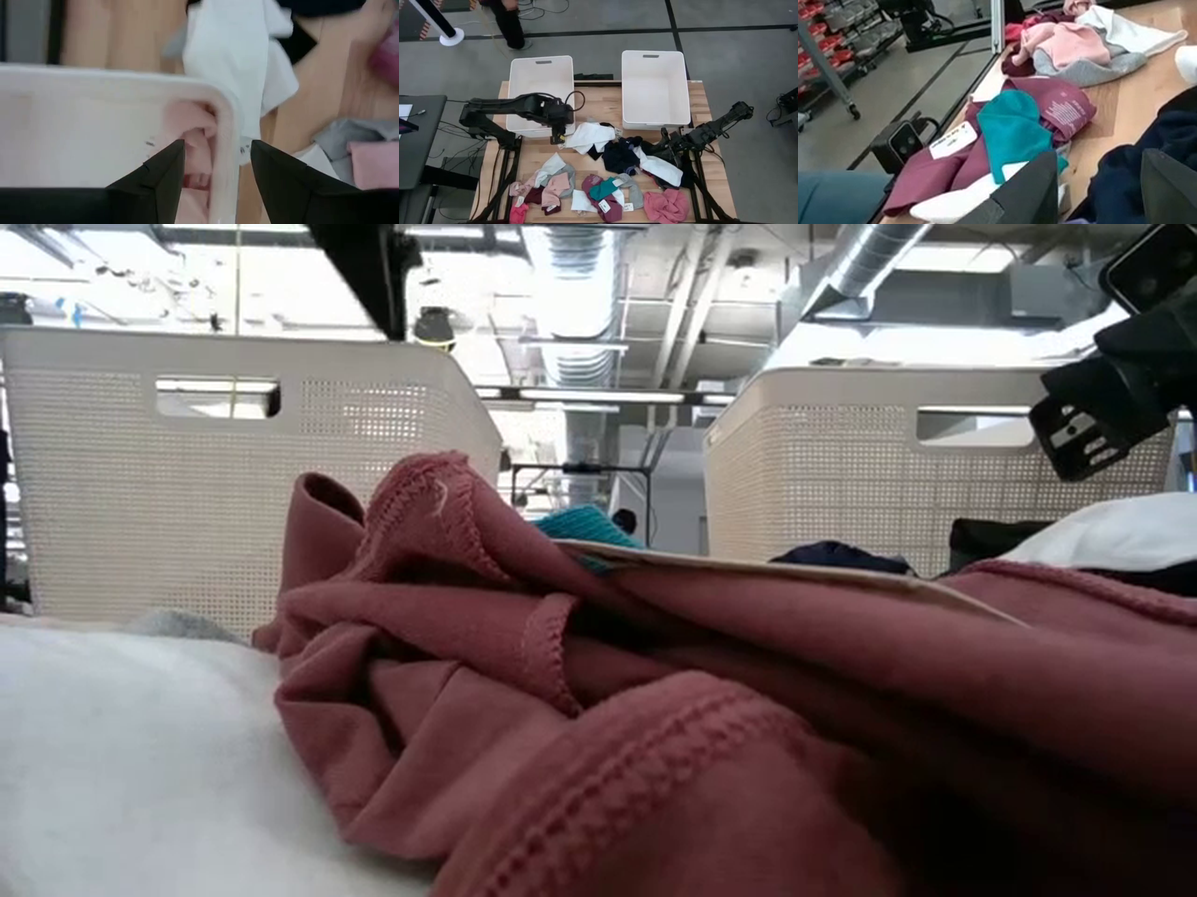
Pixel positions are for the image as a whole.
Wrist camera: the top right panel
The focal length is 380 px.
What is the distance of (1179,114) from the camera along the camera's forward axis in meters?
0.293

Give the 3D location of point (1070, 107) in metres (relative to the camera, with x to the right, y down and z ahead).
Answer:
(0.078, -0.004, 0.396)

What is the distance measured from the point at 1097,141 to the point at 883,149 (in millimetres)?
231

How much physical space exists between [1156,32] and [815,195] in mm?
798

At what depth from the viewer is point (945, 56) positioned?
3666mm

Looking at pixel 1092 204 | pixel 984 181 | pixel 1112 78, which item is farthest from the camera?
pixel 1112 78

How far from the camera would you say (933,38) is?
2.901ft

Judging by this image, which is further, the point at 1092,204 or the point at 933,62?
the point at 933,62

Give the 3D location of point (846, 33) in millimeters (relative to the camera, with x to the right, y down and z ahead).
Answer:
(-1434, -767, 3916)

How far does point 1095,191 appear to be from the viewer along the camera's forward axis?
270 millimetres

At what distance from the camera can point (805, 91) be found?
11.140ft

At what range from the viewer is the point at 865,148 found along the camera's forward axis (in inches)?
101.12

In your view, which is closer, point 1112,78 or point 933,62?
point 1112,78

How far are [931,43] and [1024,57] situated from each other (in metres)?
0.373

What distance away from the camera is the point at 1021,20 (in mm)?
782

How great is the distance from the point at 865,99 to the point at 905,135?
3103 millimetres

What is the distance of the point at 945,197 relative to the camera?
1.169 ft

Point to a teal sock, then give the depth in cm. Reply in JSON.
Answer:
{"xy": [1015, 128], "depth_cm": 37.3}
